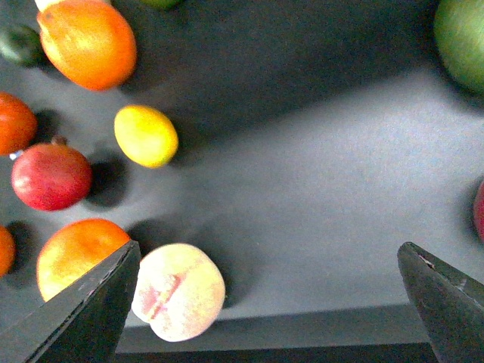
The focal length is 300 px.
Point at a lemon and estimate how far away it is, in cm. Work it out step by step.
Pixel: (145, 135)
Endpoints: (115, 117), (174, 153)
Span in the image = √((174 - 115)² + (153 - 117)²) = 69 px
Actual span ≈ 7.3 cm
Depth = focal length × actual span / span in the image = 300 × 7.3 / 69 = 31.7 cm
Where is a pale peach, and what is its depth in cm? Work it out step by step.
Pixel: (179, 290)
Endpoints: (143, 257), (211, 325)
Span in the image = √((211 - 143)² + (325 - 257)²) = 96 px
Actual span ≈ 8.4 cm
Depth = focal length × actual span / span in the image = 300 × 8.4 / 96 = 26.2 cm
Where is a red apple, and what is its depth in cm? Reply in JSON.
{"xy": [50, 176], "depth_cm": 32.6}
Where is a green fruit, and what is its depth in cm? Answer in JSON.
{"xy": [461, 34], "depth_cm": 19.4}
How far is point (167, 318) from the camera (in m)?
0.242
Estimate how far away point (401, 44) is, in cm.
24.8
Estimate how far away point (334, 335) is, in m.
0.250
